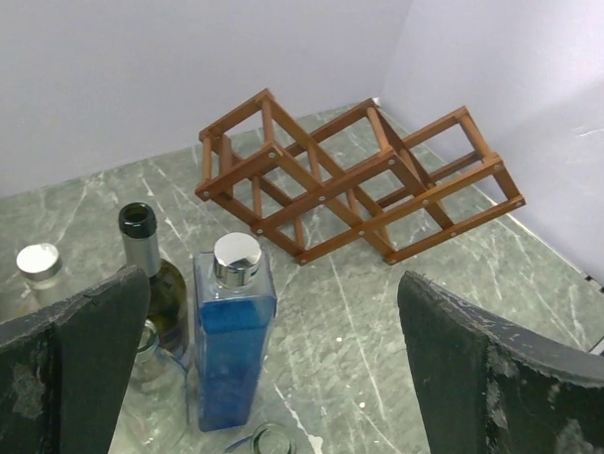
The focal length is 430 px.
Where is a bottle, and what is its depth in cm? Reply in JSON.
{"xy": [233, 278], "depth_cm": 30.0}
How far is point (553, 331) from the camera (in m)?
0.69
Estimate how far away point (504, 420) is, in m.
0.08
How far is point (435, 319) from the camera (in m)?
0.11
